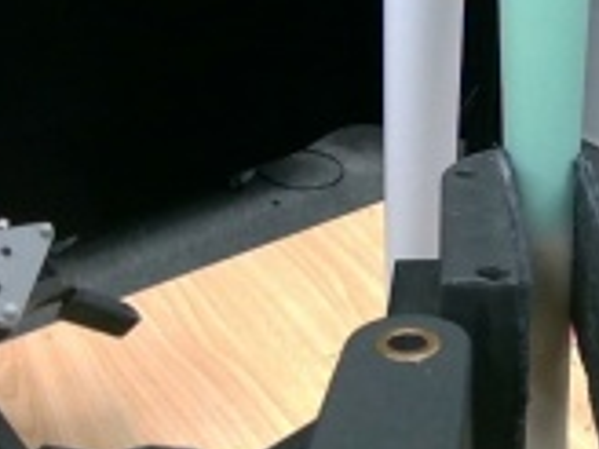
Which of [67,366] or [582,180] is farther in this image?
[67,366]

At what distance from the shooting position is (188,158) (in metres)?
1.745

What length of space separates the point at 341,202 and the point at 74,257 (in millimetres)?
564

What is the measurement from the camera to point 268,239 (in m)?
1.756

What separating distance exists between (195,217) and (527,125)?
70.00 inches

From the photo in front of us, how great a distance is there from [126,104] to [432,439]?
63.38 inches

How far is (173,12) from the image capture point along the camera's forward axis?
157.0 centimetres

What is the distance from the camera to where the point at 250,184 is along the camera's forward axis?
1941mm

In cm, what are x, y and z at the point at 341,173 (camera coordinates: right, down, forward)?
(10.7, -12.5, 195.3)

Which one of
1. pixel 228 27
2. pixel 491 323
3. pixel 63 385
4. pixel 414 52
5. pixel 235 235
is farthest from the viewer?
pixel 235 235

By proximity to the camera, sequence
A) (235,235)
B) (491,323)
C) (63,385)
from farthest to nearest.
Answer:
(235,235) > (63,385) > (491,323)

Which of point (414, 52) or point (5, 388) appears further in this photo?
point (5, 388)

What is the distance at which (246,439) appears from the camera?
51.1 centimetres

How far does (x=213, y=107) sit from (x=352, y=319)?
46.62 inches

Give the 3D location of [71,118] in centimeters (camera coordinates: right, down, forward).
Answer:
(-40.9, -19.9, 157.2)

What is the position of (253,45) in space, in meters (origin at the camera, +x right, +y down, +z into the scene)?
(-0.090, -0.375, 1.694)

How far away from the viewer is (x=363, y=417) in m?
0.062

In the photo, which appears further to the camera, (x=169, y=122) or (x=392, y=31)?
(x=169, y=122)

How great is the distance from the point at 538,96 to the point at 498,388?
0.034m

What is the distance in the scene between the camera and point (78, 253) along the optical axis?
1759mm

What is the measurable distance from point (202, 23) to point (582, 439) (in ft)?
4.287

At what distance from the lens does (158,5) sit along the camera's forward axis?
5.080 feet

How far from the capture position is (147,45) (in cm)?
157.8
